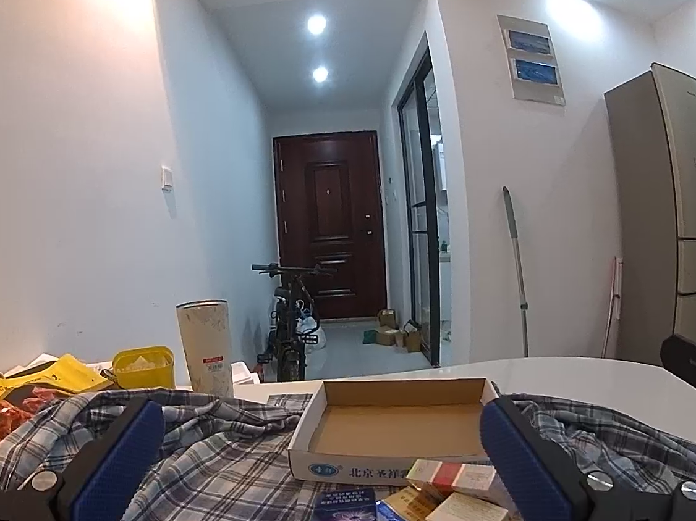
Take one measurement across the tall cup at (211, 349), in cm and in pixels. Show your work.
Real size: about 7.5 cm
Edges: (183, 352), (231, 348)
Size in pixels = sqrt((231 - 183)^2 + (352 - 348)^2) = 48 px
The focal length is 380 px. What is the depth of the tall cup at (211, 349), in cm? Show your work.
Depth = focal length * real size / size in pixels = 380 * 7.5 / 48 = 59.4 cm
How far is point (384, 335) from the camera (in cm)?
338.9
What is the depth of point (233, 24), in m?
2.011
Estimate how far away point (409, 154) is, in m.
3.090
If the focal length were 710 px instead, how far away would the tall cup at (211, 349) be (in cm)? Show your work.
Depth = focal length * real size / size in pixels = 710 * 7.5 / 48 = 110.9 cm
